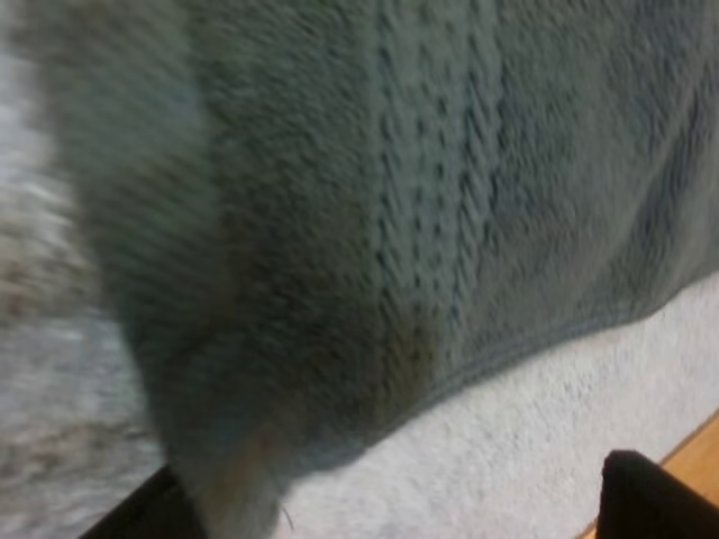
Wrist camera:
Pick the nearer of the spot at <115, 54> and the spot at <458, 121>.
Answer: spot at <115, 54>
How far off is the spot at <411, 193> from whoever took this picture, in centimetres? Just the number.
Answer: 12.6
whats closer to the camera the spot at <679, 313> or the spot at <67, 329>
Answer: spot at <67, 329>
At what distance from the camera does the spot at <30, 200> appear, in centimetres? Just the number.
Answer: 8.3
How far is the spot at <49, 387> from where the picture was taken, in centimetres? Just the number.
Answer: 9.5
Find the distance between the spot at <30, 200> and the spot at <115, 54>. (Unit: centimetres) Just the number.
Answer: 2.0
